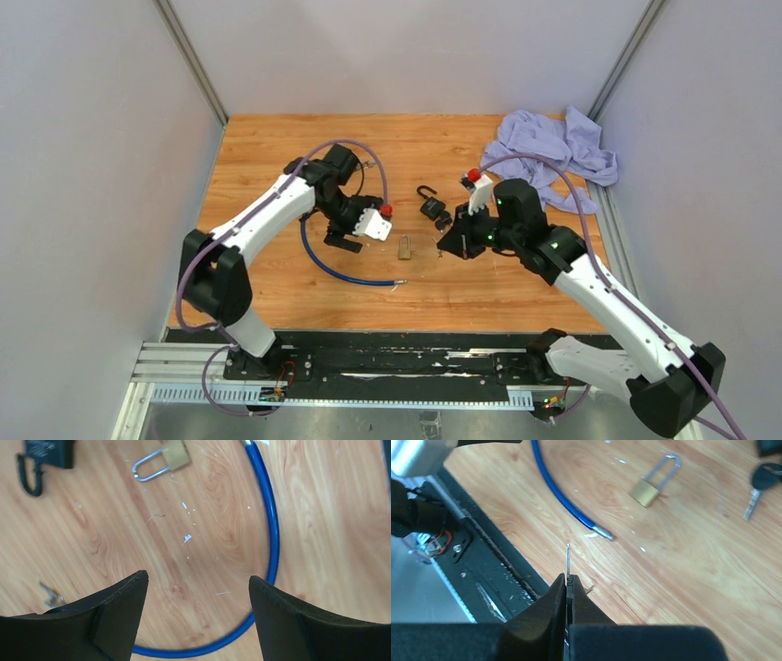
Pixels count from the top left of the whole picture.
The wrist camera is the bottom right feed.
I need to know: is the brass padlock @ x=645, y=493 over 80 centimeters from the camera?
No
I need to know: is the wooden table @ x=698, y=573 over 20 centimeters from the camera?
Yes
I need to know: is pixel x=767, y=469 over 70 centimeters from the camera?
No
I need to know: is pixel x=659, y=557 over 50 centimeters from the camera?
No
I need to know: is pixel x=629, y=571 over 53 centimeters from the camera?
No
